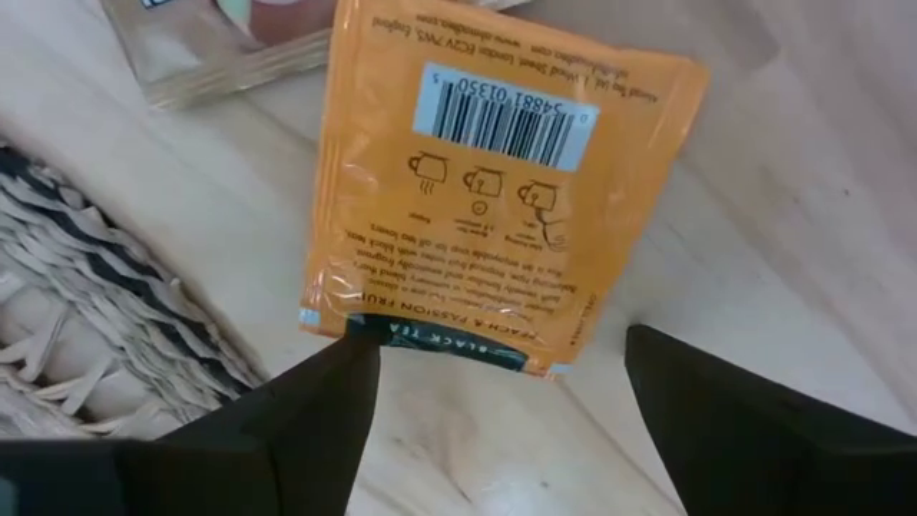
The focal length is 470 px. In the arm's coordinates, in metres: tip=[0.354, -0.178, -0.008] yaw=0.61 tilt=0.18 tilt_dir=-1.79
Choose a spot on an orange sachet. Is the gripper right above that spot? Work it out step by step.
Orange sachet: at (505, 131)
Going straight down, the gripper lands at: (505, 340)
Offset right in the picture ≈ -0.002 m
Offset up in the picture ≈ 0.051 m
Picture right, in the arm's axes = (cos(yaw), sin(yaw)) = (cos(0.61), sin(0.61)) = (0.820, 0.573)
Picture up, in the arm's axes = (-sin(yaw), cos(yaw)) = (-0.573, 0.820)
Move = offset right * picture right + offset up * picture up = -0.002 * (0.820, 0.573) + 0.051 * (-0.573, 0.820) = (-0.031, 0.041) m
Target = tip + move = (0.354, -0.178) + (-0.031, 0.041) = (0.323, -0.137) m
Length of the move = sqrt((-0.031)^2 + 0.041^2) = 0.051 m
Lined up (within 0.02 m)? 0.051 >= 0.02, so no
